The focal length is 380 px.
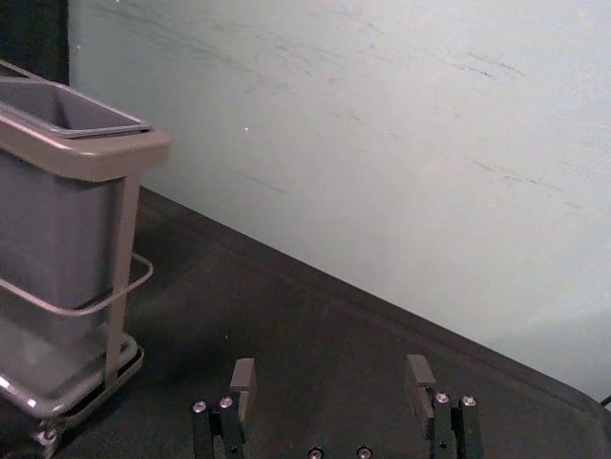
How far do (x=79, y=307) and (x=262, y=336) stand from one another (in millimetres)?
164

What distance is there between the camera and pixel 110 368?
22.7 cm

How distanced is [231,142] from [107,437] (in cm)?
59.2

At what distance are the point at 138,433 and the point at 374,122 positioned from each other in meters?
0.554

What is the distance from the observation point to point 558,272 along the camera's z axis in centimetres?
62.2

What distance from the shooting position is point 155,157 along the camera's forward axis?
175 mm

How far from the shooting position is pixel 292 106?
67.0cm

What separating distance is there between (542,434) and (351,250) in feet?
1.449

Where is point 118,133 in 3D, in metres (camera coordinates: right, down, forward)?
(-0.083, -0.043, 0.166)

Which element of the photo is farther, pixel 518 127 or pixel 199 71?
pixel 199 71

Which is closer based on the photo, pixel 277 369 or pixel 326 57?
pixel 277 369

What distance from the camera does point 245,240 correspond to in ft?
1.449

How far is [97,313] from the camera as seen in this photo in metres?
0.204

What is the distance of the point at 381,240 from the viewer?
70.7cm

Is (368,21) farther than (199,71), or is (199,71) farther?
(199,71)

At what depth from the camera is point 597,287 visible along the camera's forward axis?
61.0 centimetres

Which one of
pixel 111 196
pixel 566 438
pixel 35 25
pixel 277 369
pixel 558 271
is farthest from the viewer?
pixel 35 25

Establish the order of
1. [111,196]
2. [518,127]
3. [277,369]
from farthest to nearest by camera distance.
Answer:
[518,127] > [277,369] > [111,196]

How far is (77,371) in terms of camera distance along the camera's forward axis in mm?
226

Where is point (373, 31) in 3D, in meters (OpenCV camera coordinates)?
(0.108, -0.312, 0.585)

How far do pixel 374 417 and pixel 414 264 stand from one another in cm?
44.0

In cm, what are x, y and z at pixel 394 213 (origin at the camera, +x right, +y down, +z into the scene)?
(16.2, -3.0, 68.0)

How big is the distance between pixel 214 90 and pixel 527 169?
0.558 meters
